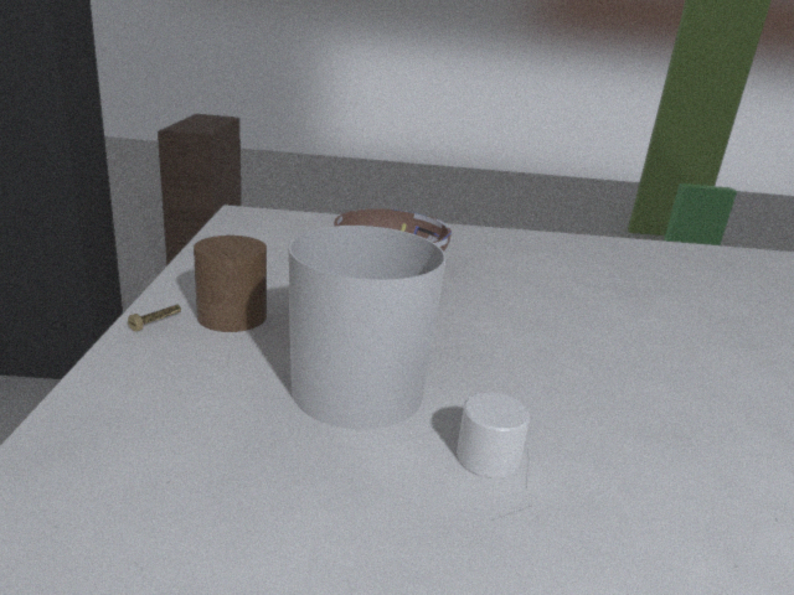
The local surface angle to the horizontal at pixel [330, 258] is 89°.
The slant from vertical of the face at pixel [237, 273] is 0°.
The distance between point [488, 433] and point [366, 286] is 3 in.
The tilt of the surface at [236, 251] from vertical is 90°.
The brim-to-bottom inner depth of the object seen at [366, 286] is 3 in.
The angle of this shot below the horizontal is 24°.
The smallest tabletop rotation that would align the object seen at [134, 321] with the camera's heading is 35°.
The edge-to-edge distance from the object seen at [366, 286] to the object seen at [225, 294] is 2 in.
